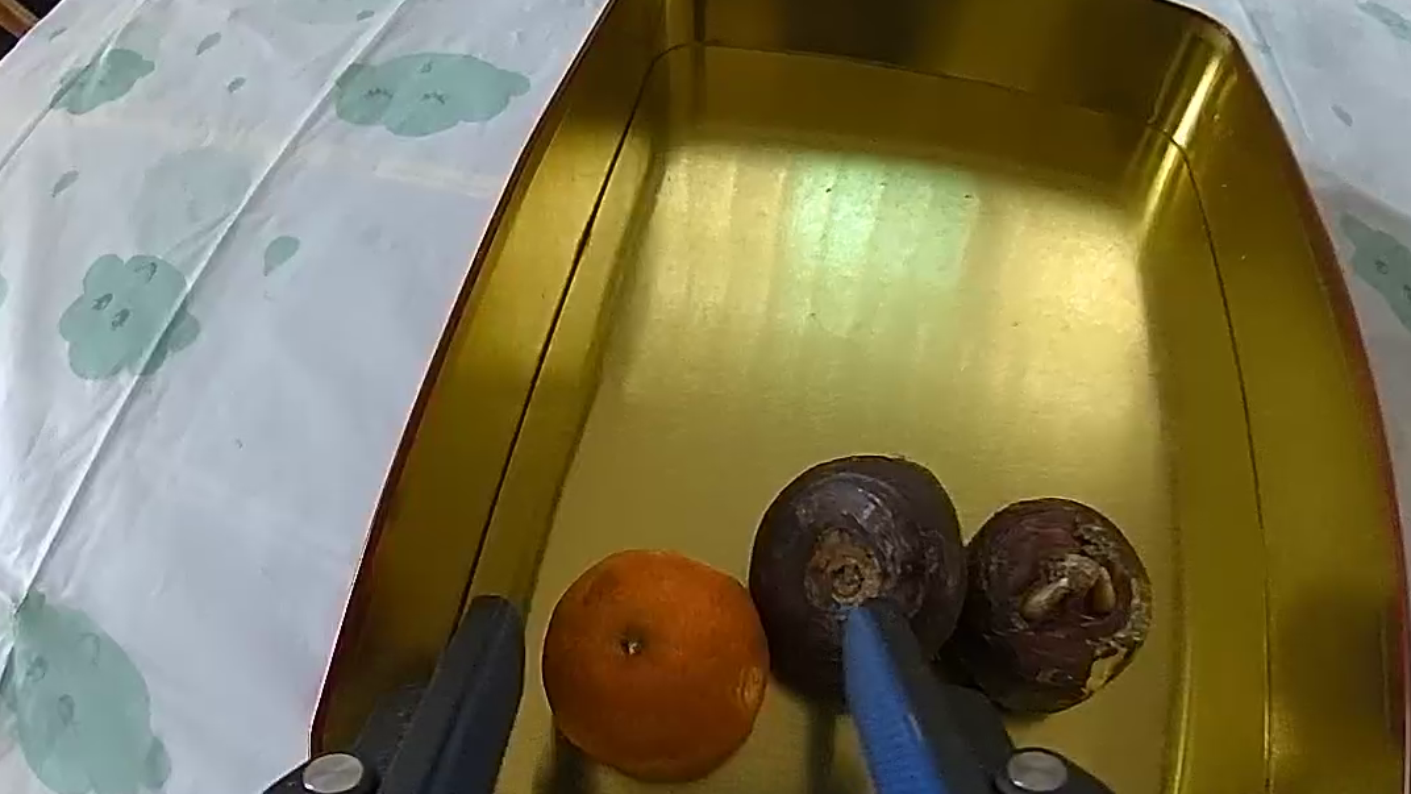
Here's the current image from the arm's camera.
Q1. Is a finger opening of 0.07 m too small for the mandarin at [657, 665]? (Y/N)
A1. N

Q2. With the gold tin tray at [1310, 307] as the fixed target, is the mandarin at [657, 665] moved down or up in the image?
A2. up

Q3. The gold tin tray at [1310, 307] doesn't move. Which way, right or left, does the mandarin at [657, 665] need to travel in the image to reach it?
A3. right

